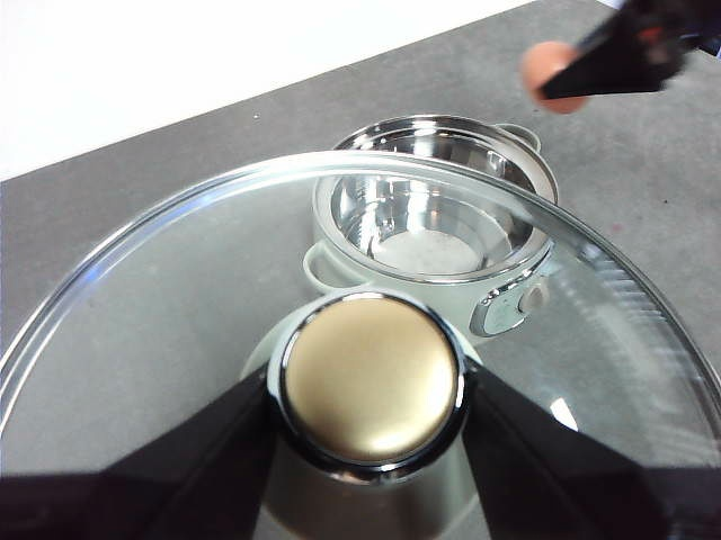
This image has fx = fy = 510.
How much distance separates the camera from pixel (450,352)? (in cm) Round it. Approximately 11 cm.
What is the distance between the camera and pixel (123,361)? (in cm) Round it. Somewhere near 53 cm.
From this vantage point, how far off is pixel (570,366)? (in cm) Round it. About 51 cm.
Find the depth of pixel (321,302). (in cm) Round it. Somewhere near 12 cm.
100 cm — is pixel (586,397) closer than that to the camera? yes
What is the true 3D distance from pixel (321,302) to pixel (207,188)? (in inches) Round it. Approximately 4 in.
